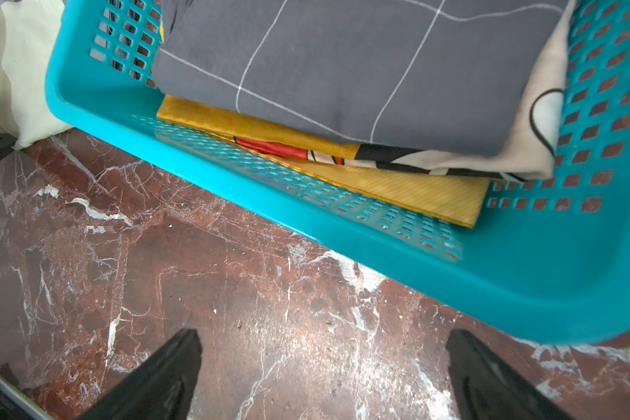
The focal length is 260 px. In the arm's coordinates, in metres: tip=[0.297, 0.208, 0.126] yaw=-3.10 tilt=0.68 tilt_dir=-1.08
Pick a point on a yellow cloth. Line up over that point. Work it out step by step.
Yellow cloth: at (444, 196)
Where the gripper would land: (375, 279)
Offset right in the image ≈ 0.050 m
Offset up in the image ≈ 0.056 m
Image right, in the arm's axes = (cos(yaw), sin(yaw)) = (cos(-3.10), sin(-3.10)) = (-0.999, -0.042)
Image up, in the arm's axes = (-sin(yaw), cos(yaw)) = (0.042, -0.999)
Move = offset right * image right + offset up * image up = 0.050 * (-0.999, -0.042) + 0.056 * (0.042, -0.999) = (-0.048, -0.058) m
Target = tip + move = (0.297, 0.208) + (-0.048, -0.058) = (0.249, 0.150) m
Distance to move = sqrt((-0.048)^2 + (-0.058)^2) = 0.075 m
Lined up already (within 0.02 m)? 0.075 >= 0.02, so no
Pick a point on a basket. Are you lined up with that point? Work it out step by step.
Basket: at (560, 269)
Where the gripper would land: (375, 279)
Offset right in the image ≈ 0.085 m
Offset up in the image ≈ 0.023 m
Image right, in the arm's axes = (cos(yaw), sin(yaw)) = (cos(-3.10), sin(-3.10)) = (-0.999, -0.042)
Image up, in the arm's axes = (-sin(yaw), cos(yaw)) = (0.042, -0.999)
Move = offset right * image right + offset up * image up = 0.085 * (-0.999, -0.042) + 0.023 * (0.042, -0.999) = (-0.084, -0.027) m
Target = tip + move = (0.297, 0.208) + (-0.084, -0.027) = (0.213, 0.181) m
Distance to move = sqrt((-0.084)^2 + (-0.027)^2) = 0.088 m
Lined up (within 0.02 m)? 0.088 >= 0.02, so no
